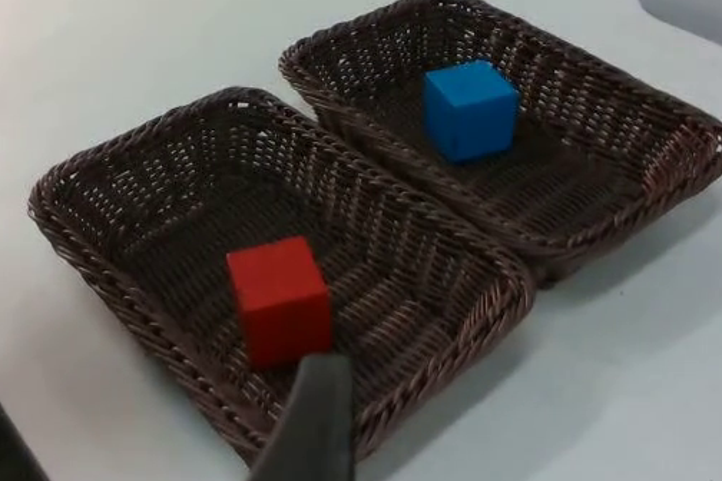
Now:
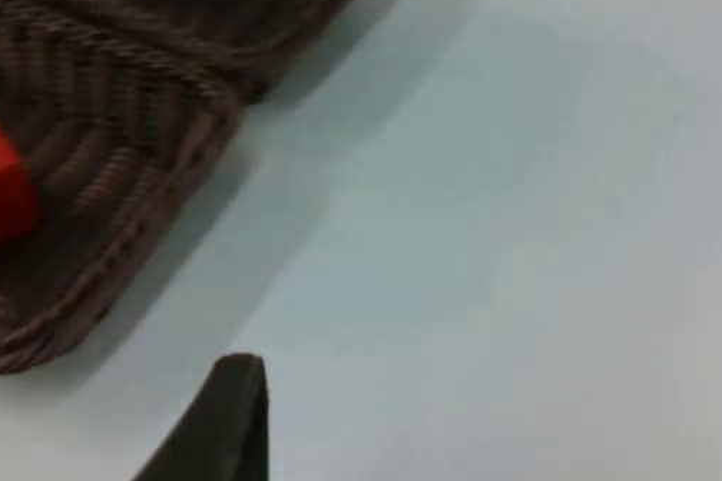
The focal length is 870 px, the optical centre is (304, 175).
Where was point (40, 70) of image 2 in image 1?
[355, 214]
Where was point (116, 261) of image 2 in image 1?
[395, 406]
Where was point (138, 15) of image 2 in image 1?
[453, 185]
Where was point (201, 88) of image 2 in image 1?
[499, 265]
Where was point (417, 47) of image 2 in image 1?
[721, 272]
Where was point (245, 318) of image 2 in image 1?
out of view
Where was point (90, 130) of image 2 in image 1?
[385, 277]
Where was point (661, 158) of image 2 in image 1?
out of view
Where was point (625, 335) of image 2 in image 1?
out of view
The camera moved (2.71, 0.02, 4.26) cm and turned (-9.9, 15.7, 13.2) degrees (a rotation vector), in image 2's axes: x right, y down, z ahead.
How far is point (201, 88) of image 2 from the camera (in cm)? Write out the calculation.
Match in image 1: (499, 265)
Lens distortion: small
Without the rotation = (499, 265) rotated by (9.9, -15.7, -13.2) degrees = (257, 96)
Disparity in x = 257 - 201 = 56 px
Pixels from centre = 257 - 304 = -47 px
Depth = (focal length · move right - pixels from centre · move ahead) / disparity = (870 · 2.71 - (-47) · 4.26) / 56 = (2357.7 - (-200.22)) / 56 = 2557.92 / 56 = 45.7 cm
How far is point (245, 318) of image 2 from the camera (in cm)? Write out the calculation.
Match in image 1: out of view, so can't triangulate
Depth by eye ≈ 44.3 cm
